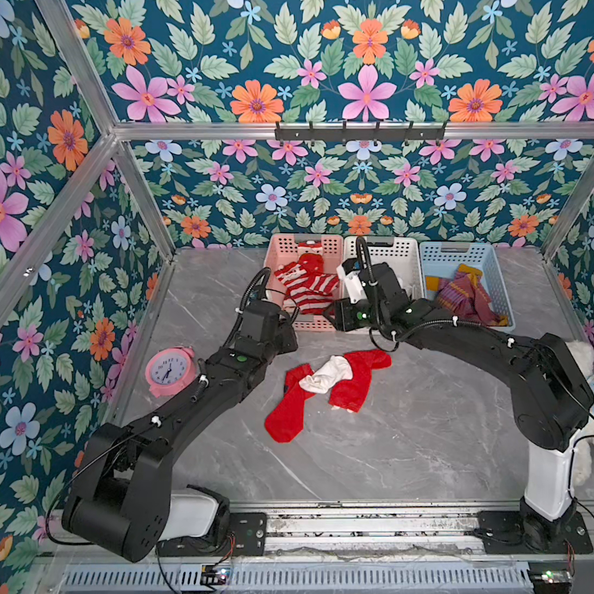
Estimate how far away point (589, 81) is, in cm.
87.7
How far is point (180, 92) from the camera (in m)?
0.891
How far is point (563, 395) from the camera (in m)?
0.528
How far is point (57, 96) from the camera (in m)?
0.798
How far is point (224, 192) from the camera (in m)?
1.102
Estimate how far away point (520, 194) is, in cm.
111.3
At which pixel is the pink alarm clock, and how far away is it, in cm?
(166, 368), 94.3 cm
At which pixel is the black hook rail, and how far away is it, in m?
(438, 135), 0.937 m
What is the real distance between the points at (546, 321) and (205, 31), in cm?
105.5
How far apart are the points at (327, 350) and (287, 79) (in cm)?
63.3
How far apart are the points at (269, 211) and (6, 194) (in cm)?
60.6
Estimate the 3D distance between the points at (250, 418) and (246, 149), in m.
0.654
